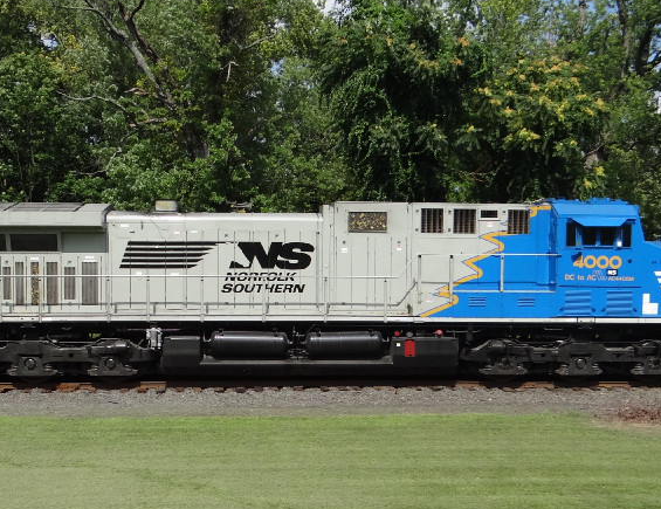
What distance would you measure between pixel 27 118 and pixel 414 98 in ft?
43.2

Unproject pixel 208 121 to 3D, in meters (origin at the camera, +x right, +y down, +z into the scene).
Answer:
(-3.92, -4.27, 25.63)

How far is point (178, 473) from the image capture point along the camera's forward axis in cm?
937

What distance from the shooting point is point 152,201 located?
22948mm

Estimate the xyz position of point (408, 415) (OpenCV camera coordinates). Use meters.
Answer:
(1.28, 2.65, 12.74)

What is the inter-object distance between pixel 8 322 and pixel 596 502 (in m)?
11.4

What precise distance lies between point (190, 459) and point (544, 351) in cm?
821

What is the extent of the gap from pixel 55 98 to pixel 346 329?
17067 millimetres

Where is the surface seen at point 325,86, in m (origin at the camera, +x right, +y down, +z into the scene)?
(-0.13, -4.72, 22.53)

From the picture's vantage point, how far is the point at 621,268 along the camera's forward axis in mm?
15456

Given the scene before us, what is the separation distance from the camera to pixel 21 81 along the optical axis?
26241 millimetres

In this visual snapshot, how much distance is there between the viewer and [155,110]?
25.6 meters

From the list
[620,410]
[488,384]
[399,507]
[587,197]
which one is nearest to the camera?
[399,507]

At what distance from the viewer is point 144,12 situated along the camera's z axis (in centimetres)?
3078

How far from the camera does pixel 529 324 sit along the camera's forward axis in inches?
614

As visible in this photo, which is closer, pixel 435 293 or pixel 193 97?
pixel 435 293

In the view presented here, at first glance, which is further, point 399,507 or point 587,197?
point 587,197

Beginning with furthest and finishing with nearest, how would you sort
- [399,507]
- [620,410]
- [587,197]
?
[587,197] > [620,410] > [399,507]

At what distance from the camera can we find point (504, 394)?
48.0 feet

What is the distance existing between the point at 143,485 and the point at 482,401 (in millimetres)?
7189

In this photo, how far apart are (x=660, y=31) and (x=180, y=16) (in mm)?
18006

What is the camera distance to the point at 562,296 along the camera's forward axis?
50.7 ft
